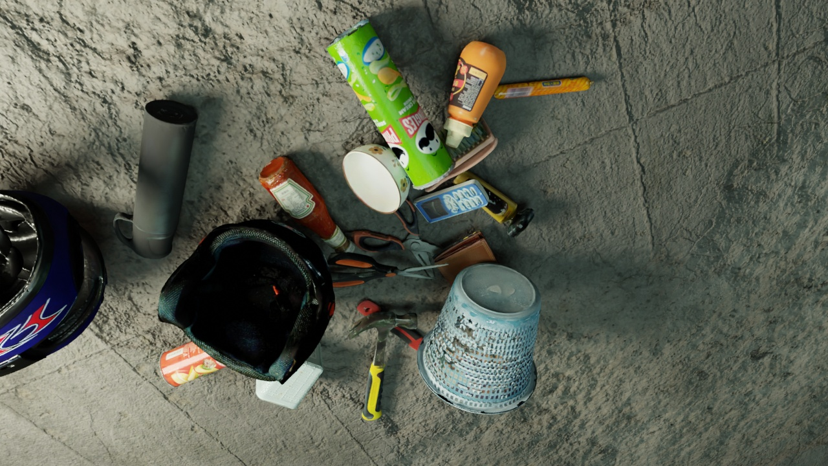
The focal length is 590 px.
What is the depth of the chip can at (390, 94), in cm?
82.6
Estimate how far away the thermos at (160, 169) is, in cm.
86.7
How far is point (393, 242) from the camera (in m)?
1.030
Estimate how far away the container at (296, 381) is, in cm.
113.5
